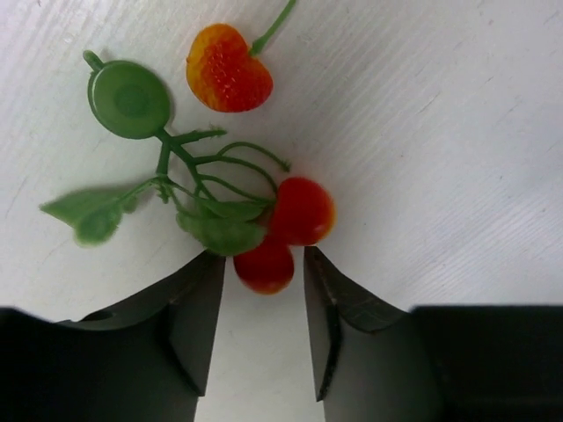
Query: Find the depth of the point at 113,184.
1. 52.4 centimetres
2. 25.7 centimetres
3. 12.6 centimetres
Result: 3.
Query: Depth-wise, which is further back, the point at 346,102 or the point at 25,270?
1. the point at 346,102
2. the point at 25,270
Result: 2.
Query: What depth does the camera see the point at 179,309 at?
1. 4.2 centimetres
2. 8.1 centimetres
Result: 2.
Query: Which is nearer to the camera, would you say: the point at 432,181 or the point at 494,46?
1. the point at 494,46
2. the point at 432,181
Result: 1.
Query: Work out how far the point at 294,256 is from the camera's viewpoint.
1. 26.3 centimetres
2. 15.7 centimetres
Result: 2.
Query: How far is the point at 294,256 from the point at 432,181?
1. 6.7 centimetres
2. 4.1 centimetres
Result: 1.
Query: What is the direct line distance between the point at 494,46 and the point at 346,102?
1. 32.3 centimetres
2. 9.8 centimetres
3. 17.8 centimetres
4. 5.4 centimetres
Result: 4.
